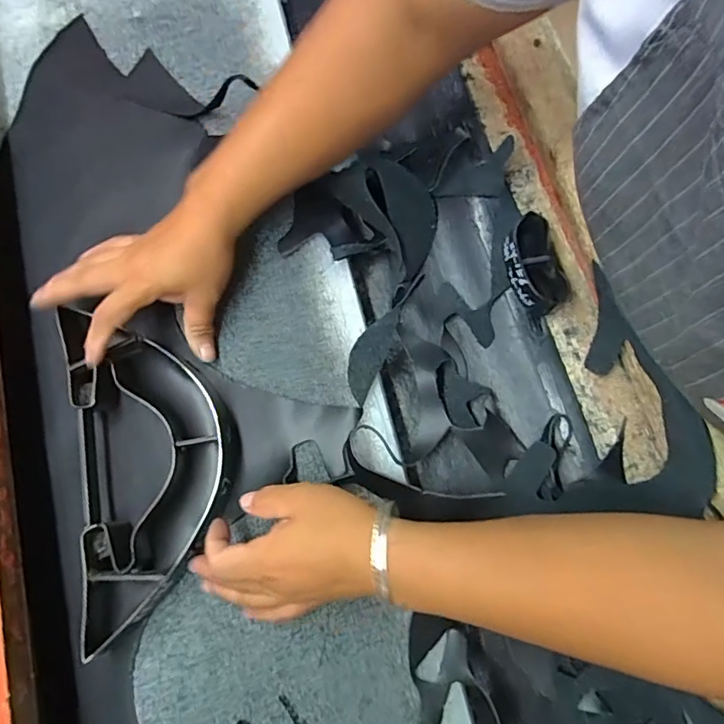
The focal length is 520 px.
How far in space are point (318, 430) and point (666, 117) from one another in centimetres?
29.9

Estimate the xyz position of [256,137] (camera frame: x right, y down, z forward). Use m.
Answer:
(-0.077, -0.162, 0.374)

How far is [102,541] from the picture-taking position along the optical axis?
1.315ft

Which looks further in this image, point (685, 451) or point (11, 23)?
point (11, 23)

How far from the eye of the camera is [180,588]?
0.406 metres

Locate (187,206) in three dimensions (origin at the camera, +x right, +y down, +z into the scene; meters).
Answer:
(-0.131, -0.117, 0.389)

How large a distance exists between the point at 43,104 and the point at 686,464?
0.651 meters

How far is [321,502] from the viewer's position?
342 millimetres

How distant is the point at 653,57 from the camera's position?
21.6cm

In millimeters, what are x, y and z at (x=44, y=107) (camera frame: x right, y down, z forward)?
(-313, -251, 510)

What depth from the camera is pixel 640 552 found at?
11.04 inches

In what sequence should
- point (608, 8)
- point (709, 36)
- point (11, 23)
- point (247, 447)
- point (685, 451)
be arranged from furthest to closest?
1. point (11, 23)
2. point (247, 447)
3. point (685, 451)
4. point (608, 8)
5. point (709, 36)

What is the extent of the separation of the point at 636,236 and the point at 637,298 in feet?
0.114

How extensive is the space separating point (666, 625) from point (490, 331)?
0.791 feet

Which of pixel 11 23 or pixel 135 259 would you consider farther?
pixel 11 23

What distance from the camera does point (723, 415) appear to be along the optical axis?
0.831 feet

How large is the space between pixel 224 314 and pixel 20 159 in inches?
10.78

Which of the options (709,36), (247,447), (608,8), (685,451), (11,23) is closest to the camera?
(709,36)

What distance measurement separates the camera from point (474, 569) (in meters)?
0.303

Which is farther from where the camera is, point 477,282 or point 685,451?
point 477,282

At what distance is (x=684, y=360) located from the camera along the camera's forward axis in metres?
0.250

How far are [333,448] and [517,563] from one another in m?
0.164

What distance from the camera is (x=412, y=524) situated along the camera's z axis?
33.1 centimetres
